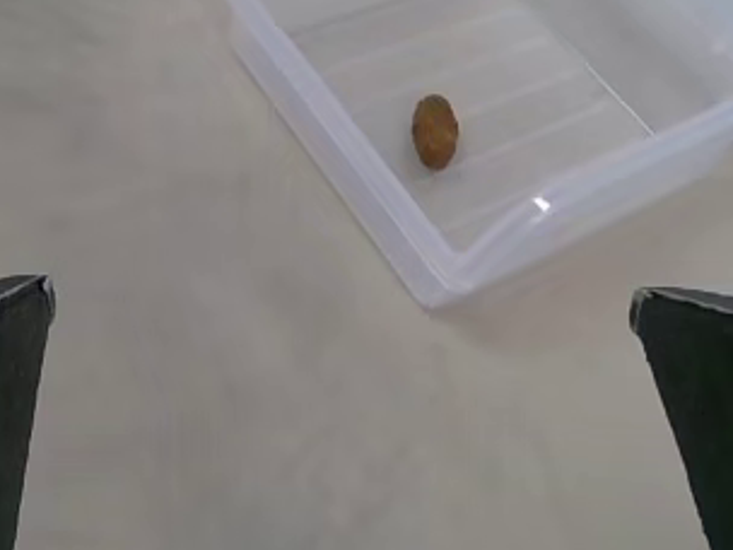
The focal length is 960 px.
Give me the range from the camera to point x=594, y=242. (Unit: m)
0.240

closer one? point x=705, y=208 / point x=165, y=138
point x=165, y=138

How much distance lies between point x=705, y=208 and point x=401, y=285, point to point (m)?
0.091

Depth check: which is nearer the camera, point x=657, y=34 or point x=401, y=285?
point x=401, y=285

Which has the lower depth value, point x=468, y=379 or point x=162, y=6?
point x=468, y=379

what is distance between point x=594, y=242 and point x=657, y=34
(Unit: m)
0.066

